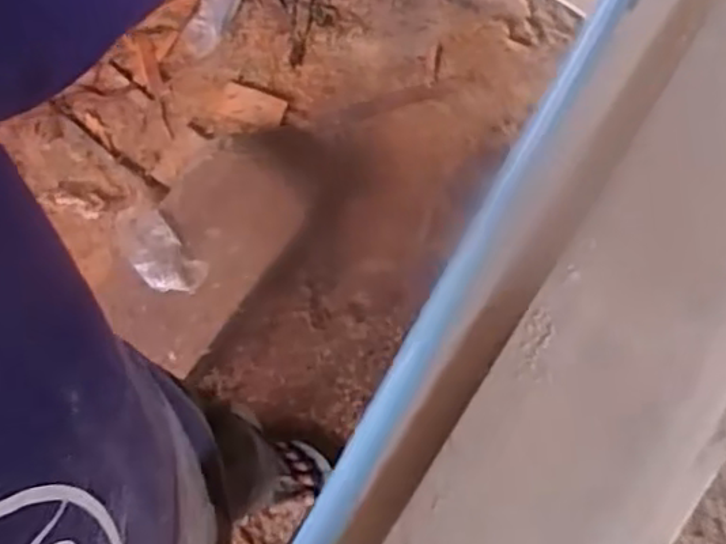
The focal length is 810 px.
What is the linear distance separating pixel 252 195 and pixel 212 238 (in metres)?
0.102

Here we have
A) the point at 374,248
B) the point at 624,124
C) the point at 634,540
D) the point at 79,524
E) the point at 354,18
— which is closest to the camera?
the point at 79,524

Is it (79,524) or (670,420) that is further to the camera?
(670,420)

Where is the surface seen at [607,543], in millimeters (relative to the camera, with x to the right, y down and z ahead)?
(146, 162, 491)

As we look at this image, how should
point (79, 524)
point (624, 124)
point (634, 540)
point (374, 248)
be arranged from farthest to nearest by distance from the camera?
point (374, 248) > point (624, 124) > point (634, 540) > point (79, 524)

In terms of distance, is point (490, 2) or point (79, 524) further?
point (490, 2)

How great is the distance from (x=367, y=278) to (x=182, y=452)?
92.6 cm

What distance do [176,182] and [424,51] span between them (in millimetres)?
537

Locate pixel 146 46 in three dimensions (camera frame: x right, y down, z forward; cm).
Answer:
(-42.1, -43.7, 156.2)

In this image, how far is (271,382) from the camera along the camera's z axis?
1.301 meters

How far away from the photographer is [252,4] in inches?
61.73

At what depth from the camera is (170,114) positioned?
154.3 centimetres

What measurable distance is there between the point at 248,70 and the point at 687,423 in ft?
3.997

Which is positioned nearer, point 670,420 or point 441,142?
point 670,420

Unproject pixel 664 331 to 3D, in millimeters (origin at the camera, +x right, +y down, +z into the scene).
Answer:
(192, 38, 518)

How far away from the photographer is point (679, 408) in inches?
20.08

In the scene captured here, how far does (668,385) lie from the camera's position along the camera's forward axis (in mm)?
512

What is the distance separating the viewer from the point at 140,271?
1383 millimetres

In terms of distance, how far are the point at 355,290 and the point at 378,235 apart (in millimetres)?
115

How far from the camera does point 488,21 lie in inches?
60.91

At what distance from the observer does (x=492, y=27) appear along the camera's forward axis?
1545 mm

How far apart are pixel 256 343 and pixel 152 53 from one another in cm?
62.7

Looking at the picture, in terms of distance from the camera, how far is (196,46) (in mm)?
1562
